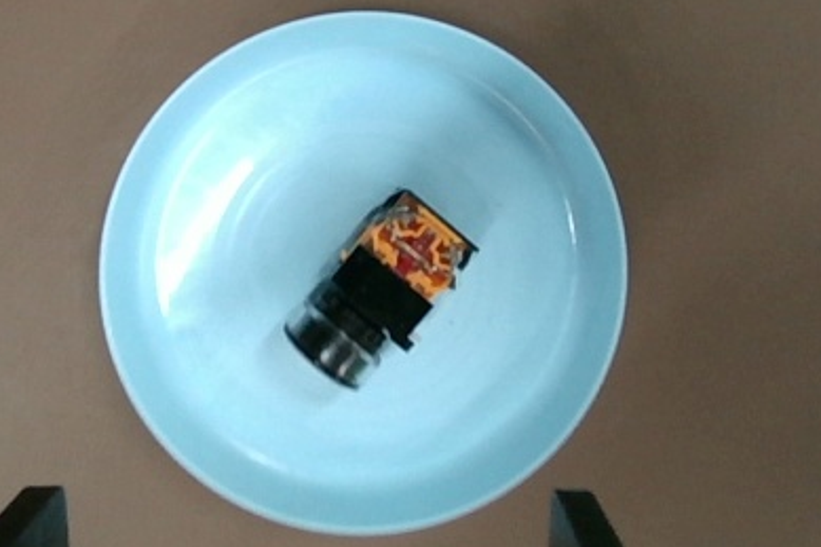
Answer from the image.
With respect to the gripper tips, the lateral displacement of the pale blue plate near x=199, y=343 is 49 mm left.
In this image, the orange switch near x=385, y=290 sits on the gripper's right.
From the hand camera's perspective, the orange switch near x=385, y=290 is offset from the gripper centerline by 30 mm up.
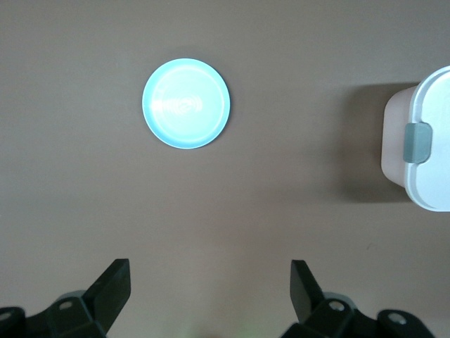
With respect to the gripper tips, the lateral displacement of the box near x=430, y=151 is 340 mm right.
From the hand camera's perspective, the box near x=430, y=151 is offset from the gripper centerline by 71 mm up.
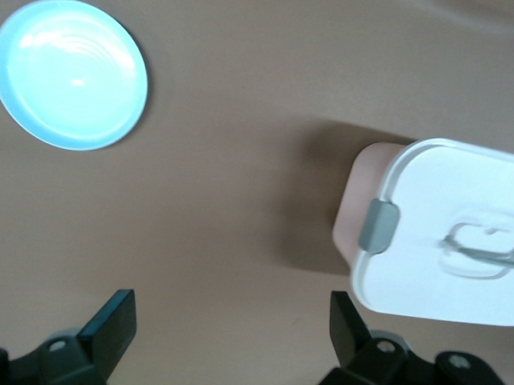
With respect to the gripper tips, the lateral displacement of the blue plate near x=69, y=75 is 233 mm left.
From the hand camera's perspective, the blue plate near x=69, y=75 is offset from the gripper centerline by 182 mm up.
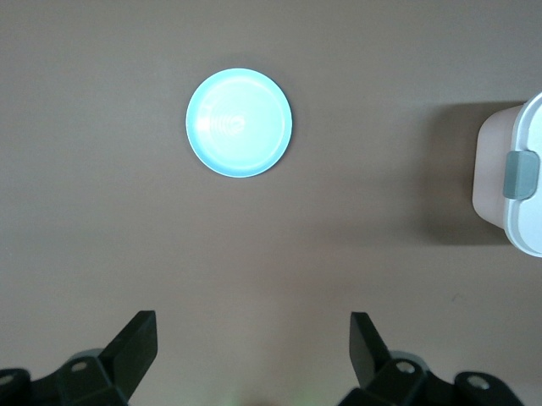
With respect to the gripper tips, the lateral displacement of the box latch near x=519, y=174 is 339 mm right.
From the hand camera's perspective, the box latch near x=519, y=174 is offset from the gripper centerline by 81 mm up.
